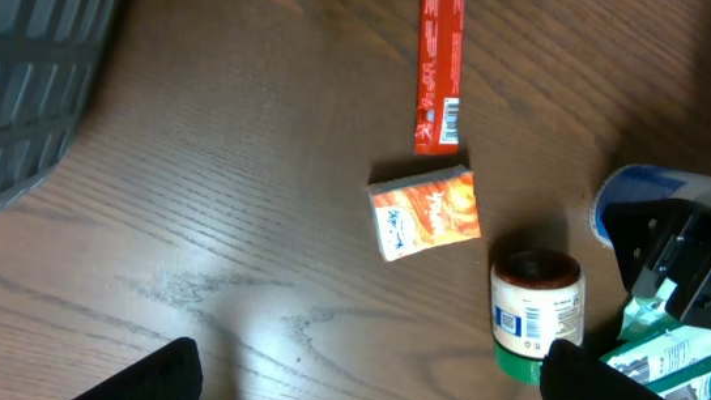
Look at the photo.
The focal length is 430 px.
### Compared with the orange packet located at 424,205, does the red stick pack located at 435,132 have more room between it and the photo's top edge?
No

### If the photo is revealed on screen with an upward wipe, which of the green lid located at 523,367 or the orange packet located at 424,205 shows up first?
The green lid

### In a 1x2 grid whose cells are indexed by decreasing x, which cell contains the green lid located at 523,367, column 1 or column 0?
Column 0

